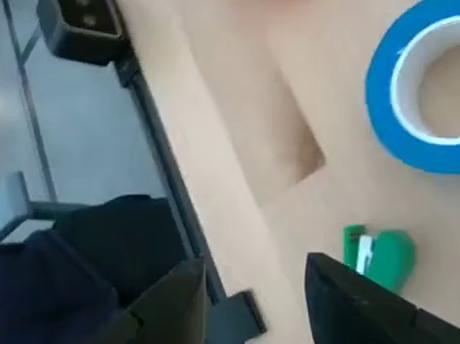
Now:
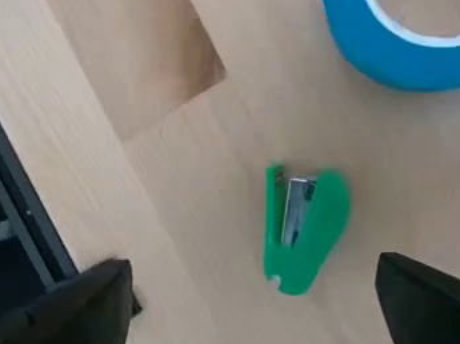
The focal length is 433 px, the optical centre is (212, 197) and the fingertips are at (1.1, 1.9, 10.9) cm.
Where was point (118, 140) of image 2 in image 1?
[256, 205]
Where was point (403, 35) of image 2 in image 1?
[423, 138]
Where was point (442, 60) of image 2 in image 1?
[452, 154]
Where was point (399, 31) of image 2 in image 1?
[421, 135]
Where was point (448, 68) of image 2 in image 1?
[457, 159]
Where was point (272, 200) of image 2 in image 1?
[348, 252]
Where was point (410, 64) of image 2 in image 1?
[432, 158]
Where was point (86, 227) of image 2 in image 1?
[234, 267]
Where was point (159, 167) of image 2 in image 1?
[282, 225]
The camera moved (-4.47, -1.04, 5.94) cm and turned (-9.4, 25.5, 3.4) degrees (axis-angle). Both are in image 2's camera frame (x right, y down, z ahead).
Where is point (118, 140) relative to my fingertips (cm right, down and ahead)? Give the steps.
Match in image 1: (256, 205)
Lens distortion: small
Corrected for the turn = (256, 205) rotated by (9.4, -25.5, -3.4) degrees = (54, 134)
Parallax in x = 54 - 118 = -64 px
Pixels from centre = 54 - 212 = -158 px
Depth = (focal length * move right - pixels from centre * move ahead) / parallax = (433 * (-4.47) - (-158) * 5.94) / (-64) = (-1935.51 - (-938.52)) / (-64) = -996.99 / (-64) = 15.6 cm
Right of the camera = (x - centre x) * depth / focal length = (118 - 212) * 15.6 / 433 = -3.4 cm
Down from the camera = (y - centre y) * depth / focal length = (140 - 197) * 15.6 / 433 = -2.1 cm
Offset = (right, down, depth) - fingertips = (-3.4, -2.1, 15.6) - (1.1, 1.9, 10.9) = (-4.5, -4.0, 4.7) cm
Between the fingers? no
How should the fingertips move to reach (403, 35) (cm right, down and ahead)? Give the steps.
Match in image 1: (423, 138)
Lens distortion: small
Corrected for the turn = (423, 138) rotated by (9.4, -25.5, -3.4) degrees = (213, 66)
Parallax in x = 213 - 403 = -190 px
Pixels from centre = 213 - 212 = 1 px
Depth = (focal length * move right - pixels from centre * move ahead) / parallax = (433 * (-4.47) - 1 * 5.94) / (-190) = (-1935.51 - 5.94) / (-190) = -1941.45 / (-190) = 10.2 cm
Right of the camera = (x - centre x) * depth / focal length = (403 - 212) * 10.2 / 433 = 4.5 cm
Down from the camera = (y - centre y) * depth / focal length = (35 - 197) * 10.2 / 433 = -3.8 cm
Offset = (right, down, depth) - fingertips = (4.5, -3.8, 10.2) - (1.1, 1.9, 10.9) = (3.4, -5.7, -0.7) cm
Between the fingers? no
